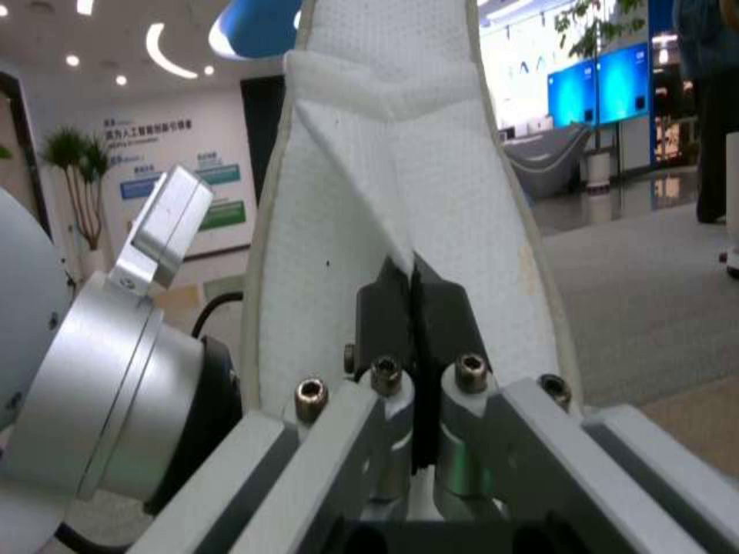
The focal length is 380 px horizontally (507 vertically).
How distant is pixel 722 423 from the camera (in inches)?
32.48

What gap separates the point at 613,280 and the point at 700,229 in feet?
3.662

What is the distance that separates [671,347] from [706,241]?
1425 millimetres

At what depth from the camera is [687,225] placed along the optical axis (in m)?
2.552

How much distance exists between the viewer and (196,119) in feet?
17.979

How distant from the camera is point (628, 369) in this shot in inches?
43.25

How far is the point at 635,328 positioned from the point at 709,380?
364 millimetres

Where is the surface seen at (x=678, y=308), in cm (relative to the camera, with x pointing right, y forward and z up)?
(120.4, 141.3, -9.3)

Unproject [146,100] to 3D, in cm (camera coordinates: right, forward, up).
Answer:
(-327.9, 533.8, 193.8)

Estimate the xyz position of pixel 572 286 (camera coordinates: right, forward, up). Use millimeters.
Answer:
(1054, 1901, -40)

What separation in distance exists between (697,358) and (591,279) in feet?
2.970

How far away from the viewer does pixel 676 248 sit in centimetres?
212.6

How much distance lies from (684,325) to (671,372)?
13.59 inches

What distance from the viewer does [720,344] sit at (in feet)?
3.689

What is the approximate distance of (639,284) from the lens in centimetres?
173.2

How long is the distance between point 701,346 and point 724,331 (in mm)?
141

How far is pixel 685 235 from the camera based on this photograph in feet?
7.607

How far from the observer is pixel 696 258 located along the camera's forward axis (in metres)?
1.889
